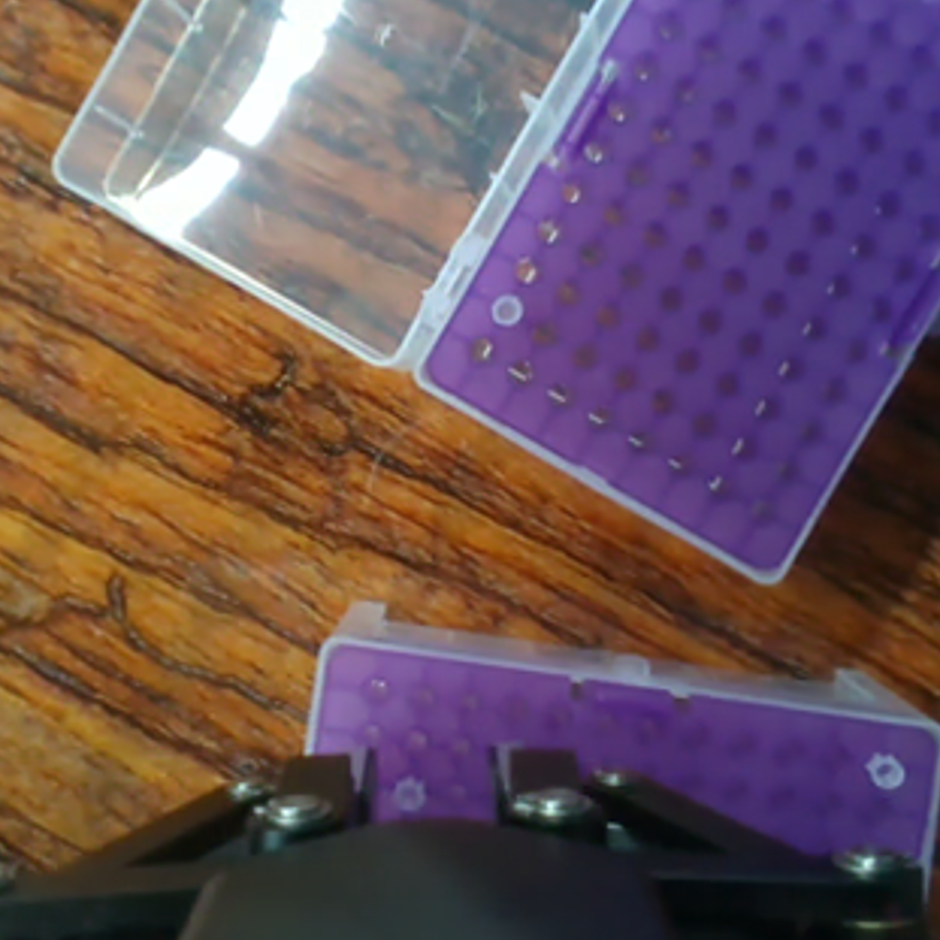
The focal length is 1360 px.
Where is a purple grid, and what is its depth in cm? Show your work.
Pixel: (742, 231)
Opposite edges: (580, 108), (933, 313)
Size in the image = sqrt((933 - 580)**2 + (313 - 108)**2) = 408 px
Physical size ~ 7.8 cm
Distance = focal length * physical size / size in the image = 1360 * 7.8 / 408 = 26.0 cm
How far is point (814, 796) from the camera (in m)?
0.265
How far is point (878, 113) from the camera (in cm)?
26.0
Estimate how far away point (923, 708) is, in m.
0.308
